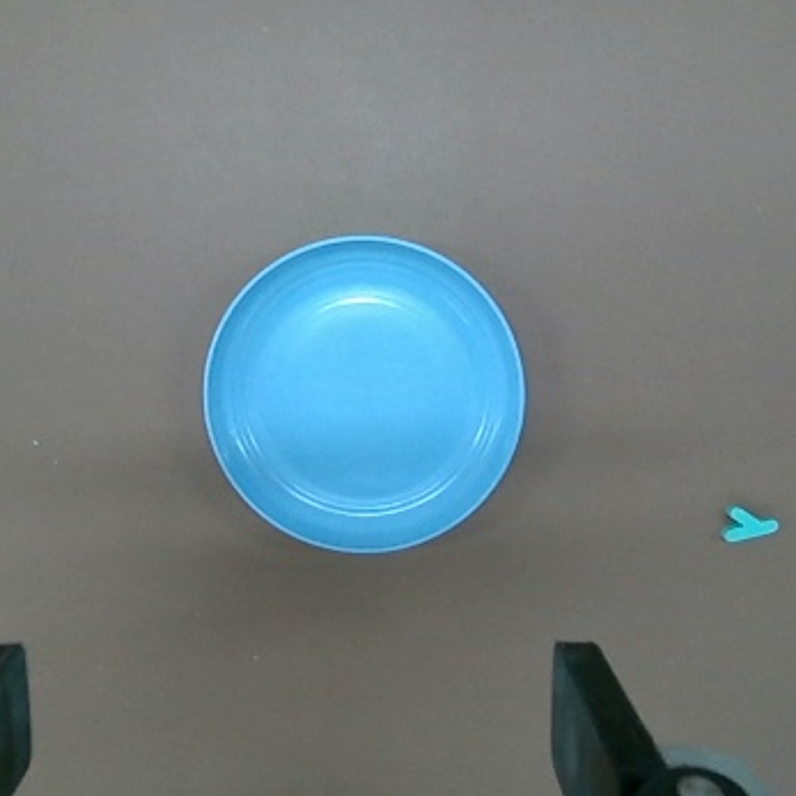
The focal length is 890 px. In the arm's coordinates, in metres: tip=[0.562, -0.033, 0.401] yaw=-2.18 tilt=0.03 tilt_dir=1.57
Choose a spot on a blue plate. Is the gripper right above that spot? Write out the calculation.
Blue plate: pixel (365, 395)
Where the gripper would land: (351, 356)
Error right in the picture ≈ 0.009 m
Error up in the picture ≈ -0.025 m
Picture right, in the arm's axes = (cos(yaw), sin(yaw)) = (cos(-2.18), sin(-2.18)) = (-0.572, -0.820)
Picture up, in the arm's axes = (-sin(yaw), cos(yaw)) = (0.820, -0.572)
Move = error right × picture right + error up × picture up = 0.009 × (-0.572, -0.820) + (-0.025) × (0.820, -0.572) = (-0.026, 0.007) m
Target = tip + move = (0.562, -0.033) + (-0.026, 0.007) = (0.536, -0.026) m
Length of the move = √((-0.026)² + 0.007²) = 0.027 m
Lined up (within 0.02 m)? 0.027 ≥ 0.02, so no
